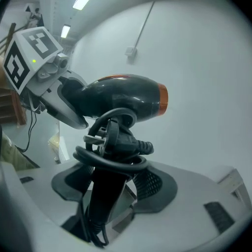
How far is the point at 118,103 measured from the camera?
107 mm

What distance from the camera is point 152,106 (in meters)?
0.114

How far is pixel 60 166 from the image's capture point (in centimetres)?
5.7

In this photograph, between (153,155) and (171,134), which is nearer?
(171,134)

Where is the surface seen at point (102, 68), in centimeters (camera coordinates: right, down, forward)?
(-29.2, -77.7, 81.2)

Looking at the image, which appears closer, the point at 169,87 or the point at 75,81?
the point at 75,81

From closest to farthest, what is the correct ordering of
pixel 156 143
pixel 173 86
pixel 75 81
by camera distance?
pixel 75 81
pixel 173 86
pixel 156 143

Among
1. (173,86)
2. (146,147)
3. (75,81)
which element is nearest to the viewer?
(146,147)

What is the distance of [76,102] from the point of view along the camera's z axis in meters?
0.103

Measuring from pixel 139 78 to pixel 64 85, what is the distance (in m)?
0.147

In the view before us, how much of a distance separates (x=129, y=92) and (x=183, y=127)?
1.607 feet

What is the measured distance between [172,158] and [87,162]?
591mm

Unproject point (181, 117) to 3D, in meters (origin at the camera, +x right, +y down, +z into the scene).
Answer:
(0.358, -0.052, 0.428)

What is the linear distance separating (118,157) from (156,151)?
21.73 inches

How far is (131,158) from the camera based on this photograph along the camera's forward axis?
0.299 feet

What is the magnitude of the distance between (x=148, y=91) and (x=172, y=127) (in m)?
0.461

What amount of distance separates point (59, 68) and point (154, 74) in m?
0.588

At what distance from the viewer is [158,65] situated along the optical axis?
44.0cm

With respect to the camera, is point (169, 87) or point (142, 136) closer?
point (169, 87)

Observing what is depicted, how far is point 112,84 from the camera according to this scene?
0.104 m

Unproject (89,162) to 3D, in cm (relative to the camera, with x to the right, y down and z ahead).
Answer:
(-3.6, 3.8, 6.6)

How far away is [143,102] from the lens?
10.9 centimetres

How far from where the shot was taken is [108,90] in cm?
10.4
